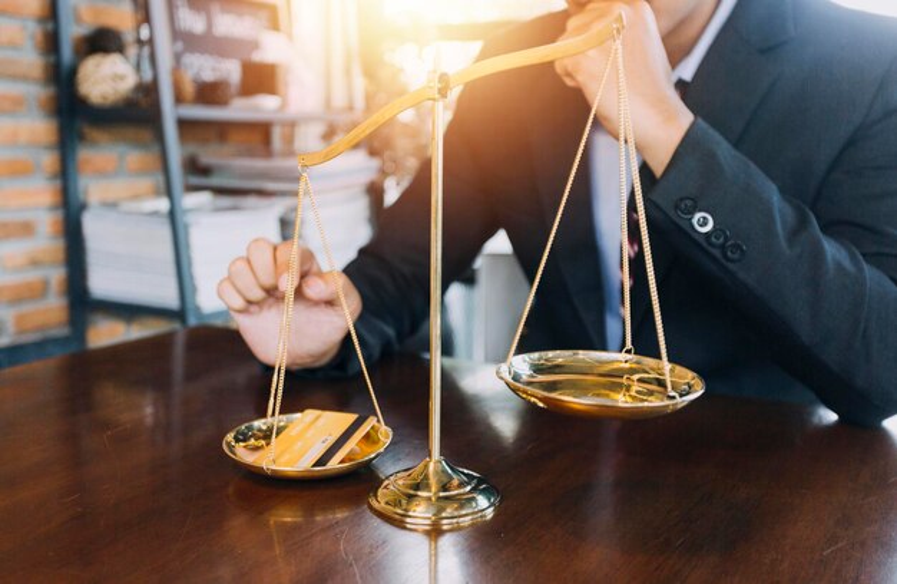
Question: How long is the scale pan at pixel (599, 383) in actual size? Answer in a sentence.
Answer: My estimate is 13.8 cm.

Question: How long is the white paper stack at pixel (152, 253) in actual size? Answer in a sentence.
Answer: My estimate is 26.6 cm.

Question: Nearer to camera: the white paper stack at pixel (152, 253), or the scale pan at pixel (599, 383)? Answer in a sentence.
Answer: The scale pan is the nearer one.

Question: Across, is the golden balance scale bigger than 20 cm? Answer yes or no.
Answer: yes

